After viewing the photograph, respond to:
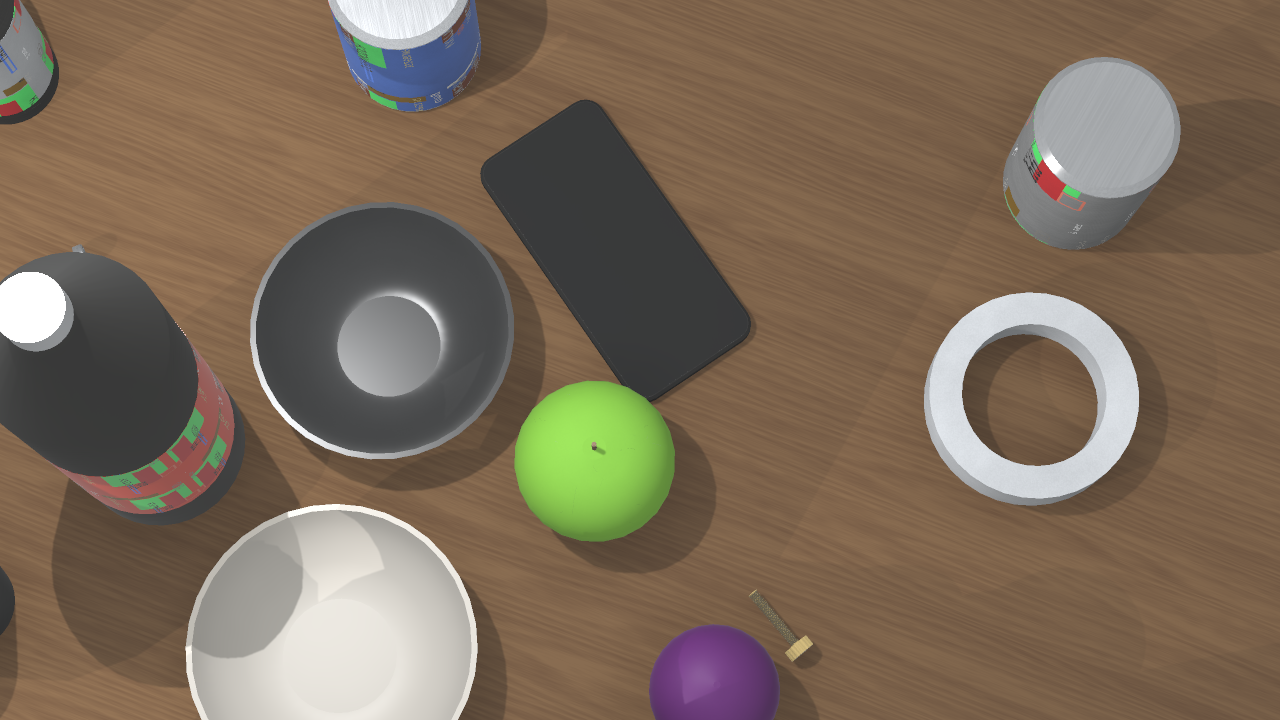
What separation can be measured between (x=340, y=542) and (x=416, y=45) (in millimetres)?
259

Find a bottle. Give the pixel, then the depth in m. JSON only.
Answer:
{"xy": [114, 390], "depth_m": 1.078}

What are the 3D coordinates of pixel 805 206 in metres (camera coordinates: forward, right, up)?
(1.360, 0.090, 0.083)

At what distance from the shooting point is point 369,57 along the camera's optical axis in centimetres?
128.8

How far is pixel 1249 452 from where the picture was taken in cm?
133.4

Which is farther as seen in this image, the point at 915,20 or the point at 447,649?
the point at 915,20

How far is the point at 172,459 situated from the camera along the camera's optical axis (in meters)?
1.190

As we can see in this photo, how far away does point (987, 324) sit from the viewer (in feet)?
4.341

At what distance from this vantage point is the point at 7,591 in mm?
1282

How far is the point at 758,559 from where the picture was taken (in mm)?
1319

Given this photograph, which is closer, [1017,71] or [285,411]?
[285,411]

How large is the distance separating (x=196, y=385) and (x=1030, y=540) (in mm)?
448

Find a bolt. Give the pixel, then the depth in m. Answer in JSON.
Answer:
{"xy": [781, 627], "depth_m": 1.303}

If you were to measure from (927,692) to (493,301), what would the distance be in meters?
0.305

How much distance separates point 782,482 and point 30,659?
40.4 cm

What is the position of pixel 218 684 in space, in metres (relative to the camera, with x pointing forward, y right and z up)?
(1.278, -0.215, -0.165)

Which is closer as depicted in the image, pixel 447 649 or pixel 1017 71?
pixel 447 649

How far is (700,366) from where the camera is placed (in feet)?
4.376

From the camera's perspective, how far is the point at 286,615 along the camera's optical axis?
1.306 m
